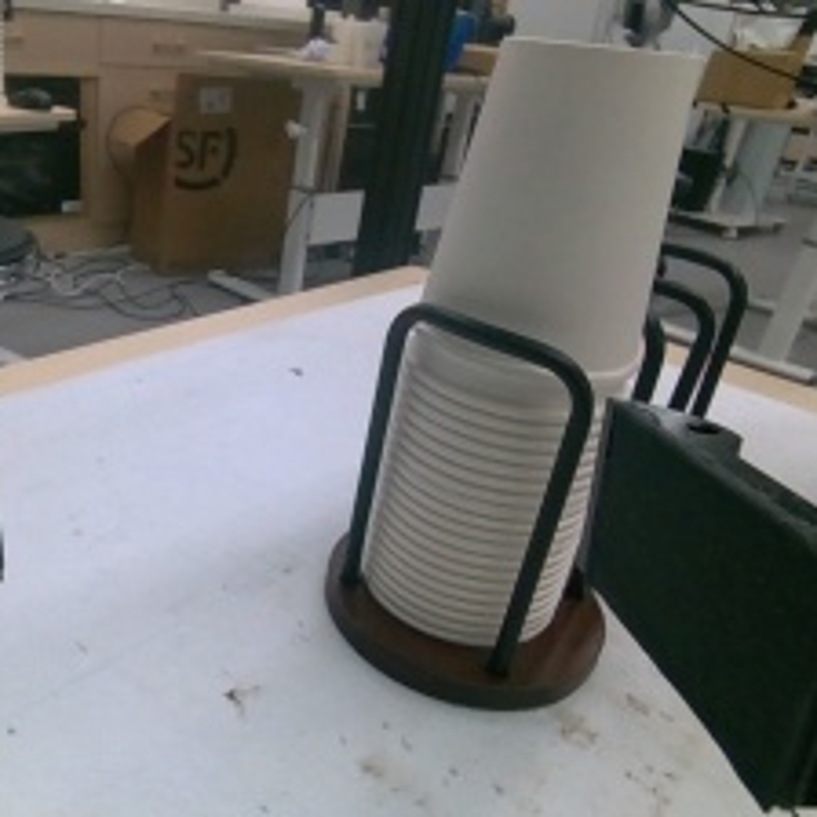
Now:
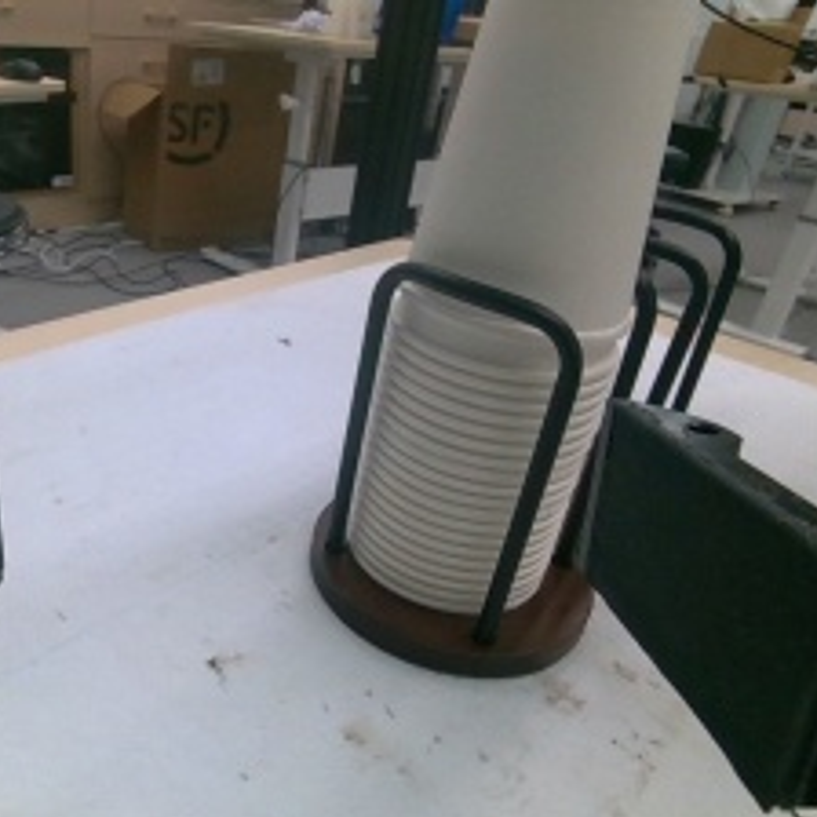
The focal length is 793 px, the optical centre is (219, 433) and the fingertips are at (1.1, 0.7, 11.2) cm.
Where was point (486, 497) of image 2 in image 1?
[501, 533]
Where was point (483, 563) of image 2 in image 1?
[497, 596]
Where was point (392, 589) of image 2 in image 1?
[407, 621]
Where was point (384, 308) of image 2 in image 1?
[399, 347]
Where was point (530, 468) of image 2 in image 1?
[544, 504]
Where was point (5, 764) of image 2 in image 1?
[29, 795]
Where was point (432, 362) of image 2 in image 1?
[444, 400]
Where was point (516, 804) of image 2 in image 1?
out of view
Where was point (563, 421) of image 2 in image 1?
[575, 458]
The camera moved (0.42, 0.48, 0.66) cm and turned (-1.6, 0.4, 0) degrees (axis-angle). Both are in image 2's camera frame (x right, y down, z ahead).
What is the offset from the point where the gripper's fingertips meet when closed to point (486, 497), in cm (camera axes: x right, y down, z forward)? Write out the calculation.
Match in image 1: (501, 533)
Lens distortion: small
With the camera's turn undone = (501, 533) rotated by (1.6, -0.4, 0) degrees = (494, 510)
Parallax in y = 510 − 497 = 13 px
Pixels from centre = 510 − 433 = 77 px
Depth = (focal length × move down − pixels from centre × move ahead) / parallax = (793 × 0.48 − 77 × 0.66) / 13 = (380.64 − 50.82) / 13 = 329.82 / 13 = 25.4 cm
Right of the camera = (x − centre x) × depth / focal length = (486 − 219) × 25.4 / 793 = 8.6 cm
Down from the camera = (y − centre y) × depth / focal length = (497 − 433) × 25.4 / 793 = 2.0 cm
Offset = (right, down, depth) − fingertips = (8.6, 2.0, 25.4) − (1.1, 0.7, 11.2) = (7.5, 1.3, 14.2) cm
Between the fingers? no
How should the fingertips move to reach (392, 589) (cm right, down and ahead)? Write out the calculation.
Match in image 1: (407, 621)
Lens distortion: small
With the camera's turn undone = (407, 621) rotated by (1.6, -0.4, 0) degrees = (400, 597)
Parallax in x = 400 − 392 = 8 px, too small to triangulate
Depth by eye ≈ 28.6 cm
Right of the camera = (x − centre x) × depth / focal length = (392 − 219) × 28.6 / 793 = 6.2 cm
Down from the camera = (y − centre y) × depth / focal length = (589 − 433) × 28.6 / 793 = 5.6 cm
Offset = (right, down, depth) − fingertips = (6.2, 5.6, 28.6) − (1.1, 0.7, 11.2) = (5.1, 4.9, 17.4) cm
Between the fingers? no
